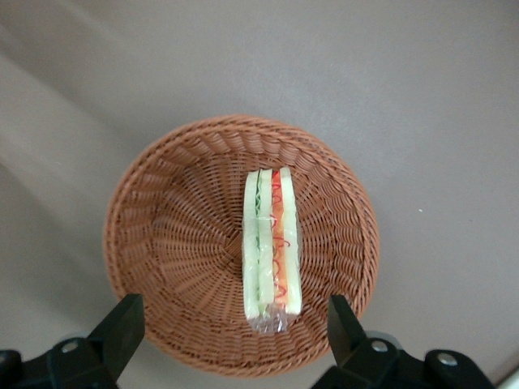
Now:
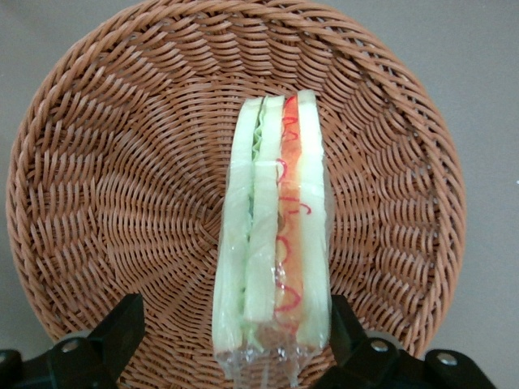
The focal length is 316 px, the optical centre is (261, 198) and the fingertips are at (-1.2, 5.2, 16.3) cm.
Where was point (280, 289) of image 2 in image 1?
[276, 287]
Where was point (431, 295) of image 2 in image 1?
[362, 284]
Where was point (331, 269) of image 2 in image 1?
[305, 271]
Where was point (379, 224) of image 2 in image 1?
[335, 241]
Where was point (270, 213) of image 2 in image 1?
[269, 248]
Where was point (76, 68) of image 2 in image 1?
[148, 163]
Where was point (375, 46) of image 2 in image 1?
[323, 148]
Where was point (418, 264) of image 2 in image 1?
[356, 266]
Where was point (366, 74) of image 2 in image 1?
[317, 162]
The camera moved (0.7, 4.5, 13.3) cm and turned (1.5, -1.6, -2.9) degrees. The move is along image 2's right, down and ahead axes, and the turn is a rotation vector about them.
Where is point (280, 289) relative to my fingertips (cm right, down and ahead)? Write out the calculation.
Match in image 1: (276, 287)
Lens distortion: small
Without the rotation = (276, 287) rotated by (-1.5, 1.6, 2.9) degrees = (280, 297)
Disparity in y = 297 - 289 = 8 px, too small to triangulate
Depth ≈ 12.8 cm
Right of the camera = (x - centre x) * depth / focal length = (280 - 261) * 12.8 / 316 = 0.8 cm
Down from the camera = (y - centre y) * depth / focal length = (289 - 198) * 12.8 / 316 = 3.7 cm
Offset = (right, down, depth) - fingertips = (0.8, 3.7, 12.8) - (-1.2, 5.2, 16.3) = (2.0, -1.5, -3.5) cm
Between the fingers? no
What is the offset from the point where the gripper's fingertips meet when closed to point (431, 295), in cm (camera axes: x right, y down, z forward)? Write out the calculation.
Match in image 1: (362, 284)
Lens distortion: small
Without the rotation = (362, 284) rotated by (-1.5, 1.6, 2.9) degrees = (368, 299)
Disparity in x = 368 - 431 = -63 px
Pixels from centre = 368 - 261 = 107 px
Depth = (focal length * move right - pixels from centre * move ahead) / disparity = (316 * 0.7 - 107 * 13.3) / (-63) = (221.2 - 1423.1) / (-63) = -1201.9 / (-63) = 19.1 cm
Right of the camera = (x - centre x) * depth / focal length = (431 - 261) * 19.1 / 316 = 10.3 cm
Down from the camera = (y - centre y) * depth / focal length = (295 - 198) * 19.1 / 316 = 5.9 cm
Offset = (right, down, depth) - fingertips = (10.3, 5.9, 19.1) - (-1.2, 5.2, 16.3) = (11.5, 0.7, 2.8) cm
Between the fingers? no
